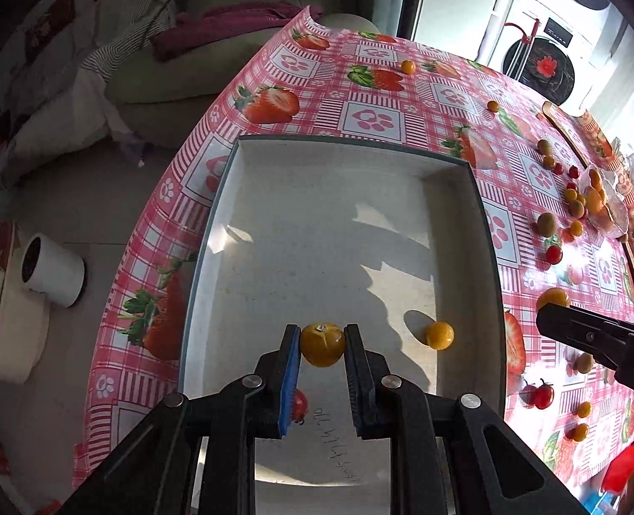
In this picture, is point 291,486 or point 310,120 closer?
point 291,486

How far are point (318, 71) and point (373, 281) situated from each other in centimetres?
32.9

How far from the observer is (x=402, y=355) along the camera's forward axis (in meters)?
0.163

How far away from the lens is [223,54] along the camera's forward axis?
1.874 ft

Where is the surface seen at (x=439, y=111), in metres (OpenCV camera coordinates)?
(0.167, -0.202, 0.286)

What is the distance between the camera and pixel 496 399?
12.6 cm

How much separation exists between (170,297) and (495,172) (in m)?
0.354

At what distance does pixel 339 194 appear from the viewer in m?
0.215

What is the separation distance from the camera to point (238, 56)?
0.577 m

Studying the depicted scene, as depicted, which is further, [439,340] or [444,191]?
[444,191]

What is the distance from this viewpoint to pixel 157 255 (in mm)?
169

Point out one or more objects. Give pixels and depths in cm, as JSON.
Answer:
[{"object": "strawberry tablecloth", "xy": [371, 117], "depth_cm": 27.0}, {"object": "red cherry tomato", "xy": [300, 405], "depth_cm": 14.0}, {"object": "yellow-orange fruit", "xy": [322, 345], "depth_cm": 10.9}, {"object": "grey tray", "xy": [484, 231], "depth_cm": 17.4}]

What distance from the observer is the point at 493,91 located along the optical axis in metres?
0.341

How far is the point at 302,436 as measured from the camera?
141 millimetres

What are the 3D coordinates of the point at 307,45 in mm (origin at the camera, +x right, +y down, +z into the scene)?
(-20, -381, 351)

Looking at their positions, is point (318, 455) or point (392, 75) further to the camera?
point (392, 75)

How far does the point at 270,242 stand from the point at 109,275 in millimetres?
979

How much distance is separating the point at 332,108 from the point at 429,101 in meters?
0.147
